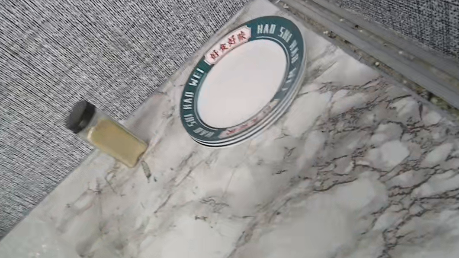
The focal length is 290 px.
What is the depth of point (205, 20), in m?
0.53
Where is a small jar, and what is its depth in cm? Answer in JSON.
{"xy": [91, 123], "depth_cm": 38.4}
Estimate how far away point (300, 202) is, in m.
0.27
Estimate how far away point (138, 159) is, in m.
0.44
